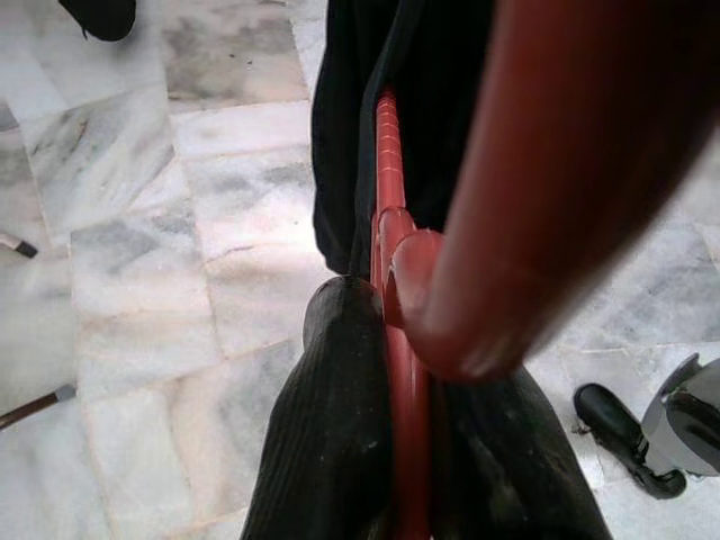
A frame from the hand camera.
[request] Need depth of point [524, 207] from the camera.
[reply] Close to 6.3 centimetres.
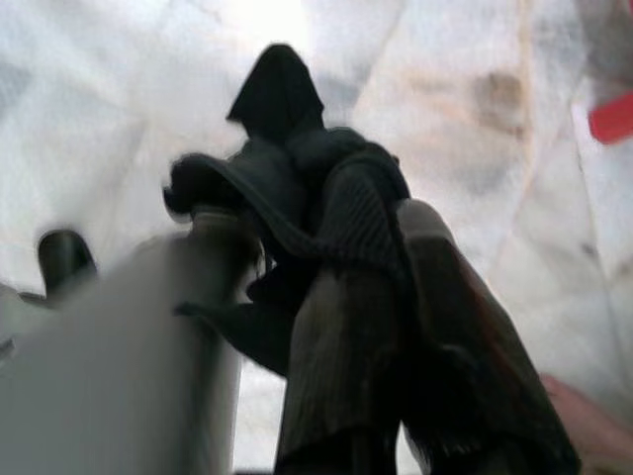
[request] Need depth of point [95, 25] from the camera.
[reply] Close to 58.2 centimetres.
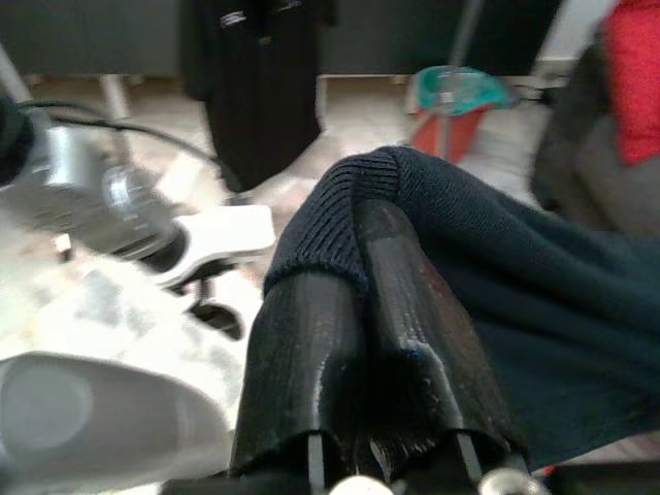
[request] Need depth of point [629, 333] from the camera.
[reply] Close to 11.3 centimetres.
